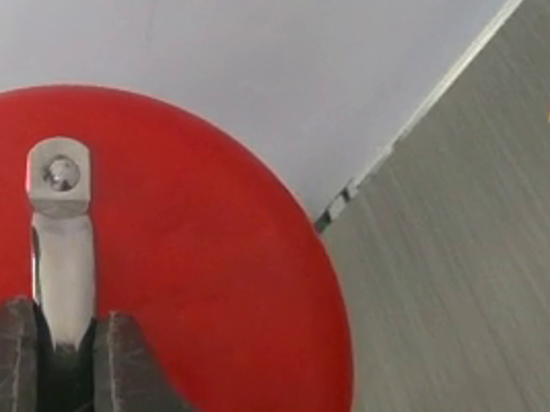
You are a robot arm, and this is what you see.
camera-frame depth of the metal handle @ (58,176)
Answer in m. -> 0.146 meters
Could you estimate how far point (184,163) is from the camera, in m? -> 0.168 meters
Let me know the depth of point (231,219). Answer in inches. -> 6.6 inches
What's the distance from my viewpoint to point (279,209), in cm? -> 17.1 centimeters
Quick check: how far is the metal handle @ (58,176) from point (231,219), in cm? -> 3.5 centimeters
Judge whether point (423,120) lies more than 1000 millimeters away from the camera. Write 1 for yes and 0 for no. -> 0
